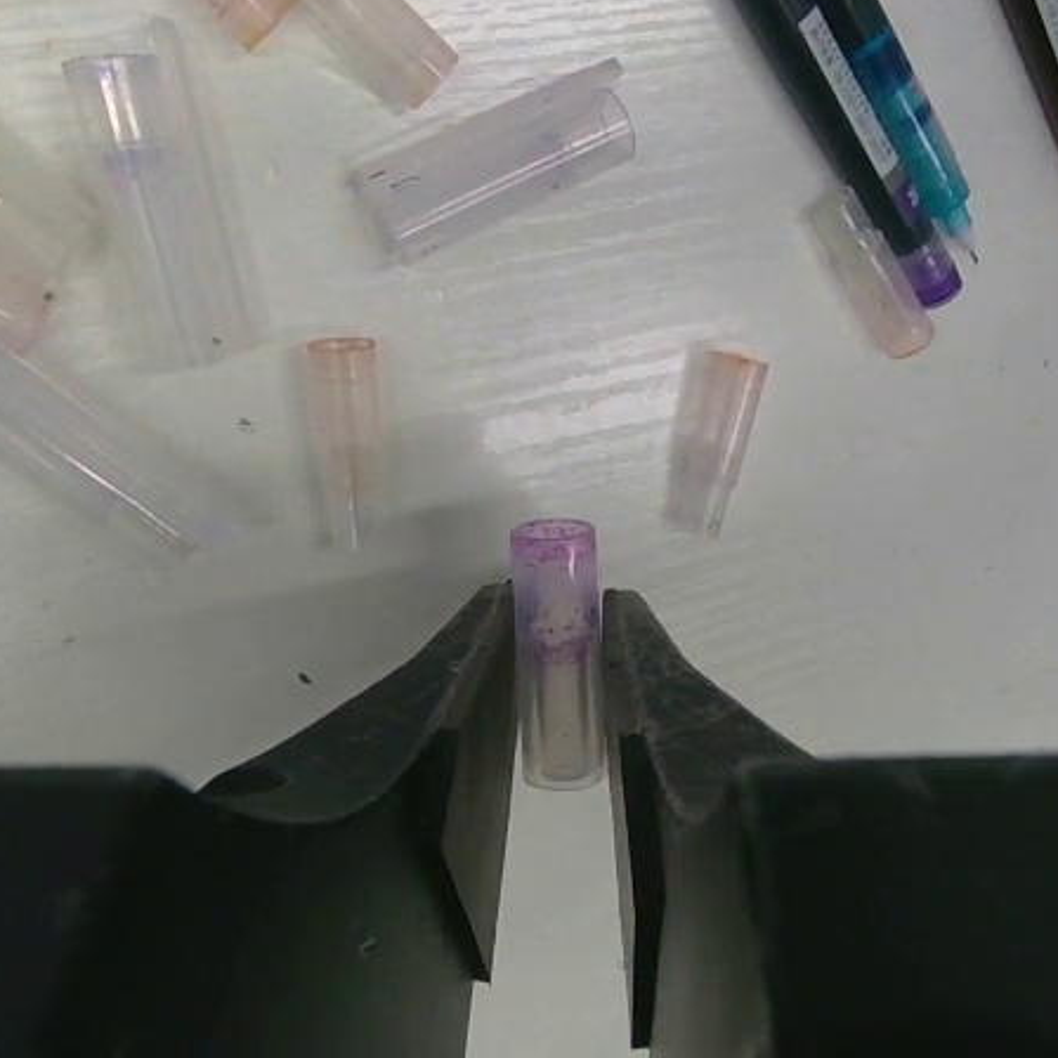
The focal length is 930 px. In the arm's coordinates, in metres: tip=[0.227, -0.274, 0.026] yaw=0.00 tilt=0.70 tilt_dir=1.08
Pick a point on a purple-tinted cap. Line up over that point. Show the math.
Purple-tinted cap: at (556, 634)
Going straight down, the gripper lands at: (560, 604)
Offset right in the image ≈ -0.006 m
Offset up in the image ≈ 0.002 m
Image right, in the arm's axes = (cos(yaw), sin(yaw)) = (cos(0.00), sin(0.00)) = (1.000, 0.000)
Image up, in the arm's axes = (-sin(yaw), cos(yaw)) = (0.000, 1.000)
Move = offset right × image right + offset up × image up = -0.006 × (1.000, 0.000) + 0.002 × (0.000, 1.000) = (-0.006, 0.002) m
New position = tip + move = (0.227, -0.274) + (-0.006, 0.002) = (0.221, -0.272) m
Length of the move = √((-0.006)² + 0.002²) = 0.006 m
Lined up before moving (within 0.02 m)? 0.006 < 0.02, so yes
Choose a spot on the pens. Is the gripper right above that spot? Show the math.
Pens: at (886, 90)
Going straight down, the gripper lands at: (560, 604)
Offset right in the image ≈ 0.060 m
Offset up in the image ≈ 0.080 m
Image right, in the arm's axes = (cos(yaw), sin(yaw)) = (cos(0.00), sin(0.00)) = (1.000, 0.000)
Image up, in the arm's axes = (-sin(yaw), cos(yaw)) = (0.000, 1.000)
Move = offset right × image right + offset up × image up = 0.060 × (1.000, 0.000) + 0.080 × (0.000, 1.000) = (0.060, 0.080) m
New position = tip + move = (0.227, -0.274) + (0.060, 0.080) = (0.287, -0.194) m
Length of the move = √(0.060² + 0.080²) = 0.100 m
Lined up (within 0.02 m)? 0.100 ≥ 0.02, so no
